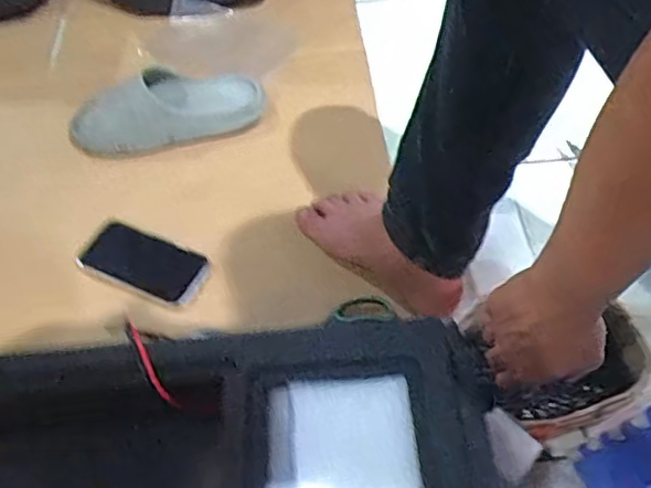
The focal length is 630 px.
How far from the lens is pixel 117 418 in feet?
1.41

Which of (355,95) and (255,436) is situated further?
(355,95)

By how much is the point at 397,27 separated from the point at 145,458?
3.096 feet

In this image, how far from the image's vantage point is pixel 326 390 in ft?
1.24

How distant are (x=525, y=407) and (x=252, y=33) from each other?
2.423ft

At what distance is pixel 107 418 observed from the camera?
0.43m

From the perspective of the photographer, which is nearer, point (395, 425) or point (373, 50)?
point (395, 425)

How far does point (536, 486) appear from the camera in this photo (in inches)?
25.27

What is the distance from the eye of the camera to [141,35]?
1057 mm

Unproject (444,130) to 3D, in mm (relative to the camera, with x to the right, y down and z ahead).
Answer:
(110, -105, 589)

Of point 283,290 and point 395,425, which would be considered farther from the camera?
point 283,290

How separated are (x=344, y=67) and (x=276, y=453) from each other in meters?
0.78

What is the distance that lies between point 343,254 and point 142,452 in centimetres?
40.0

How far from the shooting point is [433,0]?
1.15 metres

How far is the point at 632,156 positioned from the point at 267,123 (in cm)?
67.8

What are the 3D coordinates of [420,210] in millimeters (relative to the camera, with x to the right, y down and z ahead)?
(99, -35, 661)

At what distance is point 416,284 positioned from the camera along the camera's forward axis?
28.11 inches

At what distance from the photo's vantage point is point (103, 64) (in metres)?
1.05

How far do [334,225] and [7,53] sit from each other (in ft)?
2.09

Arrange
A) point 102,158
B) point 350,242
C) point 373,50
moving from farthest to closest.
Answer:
1. point 373,50
2. point 102,158
3. point 350,242

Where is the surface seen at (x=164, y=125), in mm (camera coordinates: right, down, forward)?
(-225, -167, 891)

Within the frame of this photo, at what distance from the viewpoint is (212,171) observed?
927 mm

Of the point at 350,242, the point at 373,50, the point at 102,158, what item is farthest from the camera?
the point at 373,50
